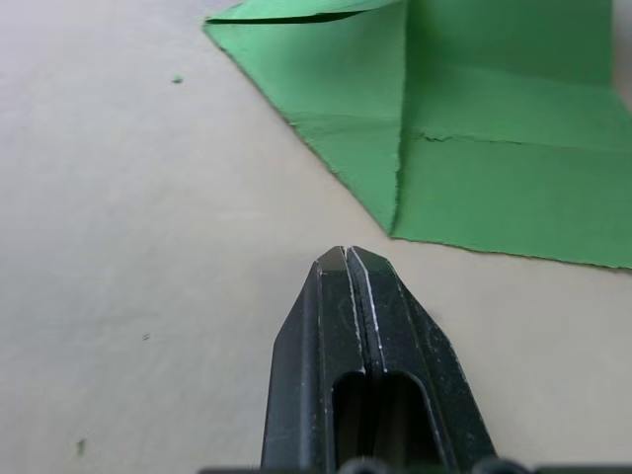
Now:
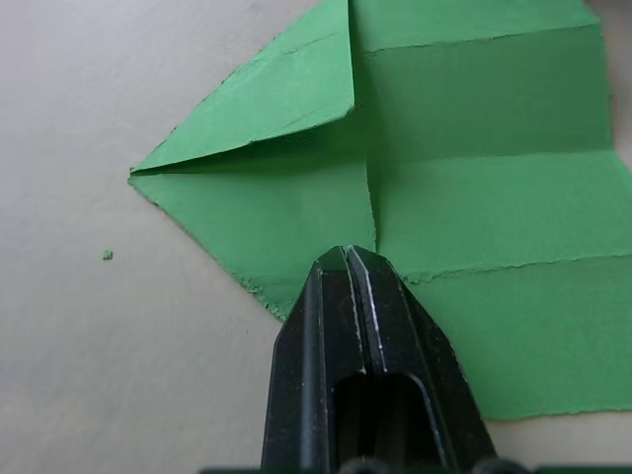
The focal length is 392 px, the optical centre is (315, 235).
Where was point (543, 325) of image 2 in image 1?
[507, 205]
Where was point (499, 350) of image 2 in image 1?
[468, 214]
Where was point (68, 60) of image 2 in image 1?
out of view
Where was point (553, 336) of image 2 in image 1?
[513, 214]
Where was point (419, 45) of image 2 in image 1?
out of view
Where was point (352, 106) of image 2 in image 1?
[391, 4]
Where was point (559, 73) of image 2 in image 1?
[570, 20]
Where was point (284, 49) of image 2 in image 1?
out of view
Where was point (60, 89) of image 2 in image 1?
out of view
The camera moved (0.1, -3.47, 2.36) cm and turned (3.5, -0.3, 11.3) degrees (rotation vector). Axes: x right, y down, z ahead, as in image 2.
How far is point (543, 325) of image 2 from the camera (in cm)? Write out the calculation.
In image 1: (507, 205)
Lens distortion: small
Without the rotation = (507, 205) rotated by (-3.5, 0.3, -11.3) degrees = (501, 192)
Parallax in y = 192 − 325 = -133 px
Pixels from centre = 192 − 235 = -43 px
Depth = (focal length × move down − pixels from centre × move ahead) / parallax = (392 × (-3.47) − (-43) × 2.36) / (-133) = (-1360.24 − (-101.48)) / (-133) = -1258.76 / (-133) = 9.5 cm
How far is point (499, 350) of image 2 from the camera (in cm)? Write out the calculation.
In image 1: (468, 214)
Lens distortion: small
Without the rotation = (468, 214) rotated by (-3.5, 0.3, -11.3) degrees = (465, 208)
Parallax in y = 208 − 350 = -142 px
Pixels from centre = 208 − 235 = -27 px
Depth = (focal length × move down − pixels from centre × move ahead) / parallax = (392 × (-3.47) − (-27) × 2.36) / (-142) = (-1360.24 − (-63.72)) / (-142) = -1296.52 / (-142) = 9.1 cm
